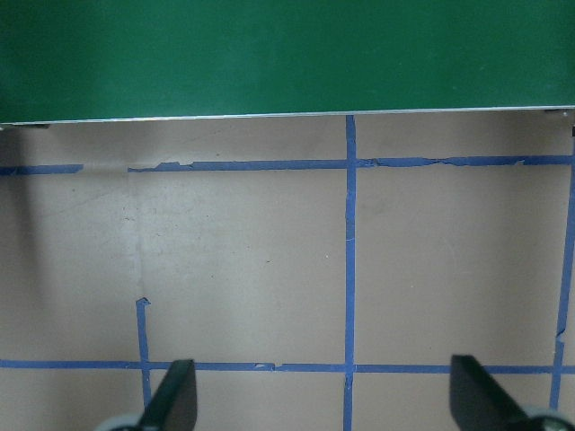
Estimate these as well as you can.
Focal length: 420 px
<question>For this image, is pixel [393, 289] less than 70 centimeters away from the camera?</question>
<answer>Yes</answer>
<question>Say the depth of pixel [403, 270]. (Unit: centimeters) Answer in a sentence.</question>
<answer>From the lens, pixel [403, 270] is about 47.0 centimeters away.</answer>
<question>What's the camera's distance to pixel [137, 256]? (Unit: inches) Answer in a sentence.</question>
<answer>Seen from the camera, pixel [137, 256] lies at a depth of 19.1 inches.</answer>
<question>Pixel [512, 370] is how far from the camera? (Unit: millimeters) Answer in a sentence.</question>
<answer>From where the picture was taken, pixel [512, 370] is about 481 millimeters away.</answer>
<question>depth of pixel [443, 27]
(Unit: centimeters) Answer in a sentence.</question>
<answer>Seen from the camera, pixel [443, 27] lies at a depth of 36.3 centimeters.</answer>
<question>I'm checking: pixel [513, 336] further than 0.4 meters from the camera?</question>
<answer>Yes</answer>
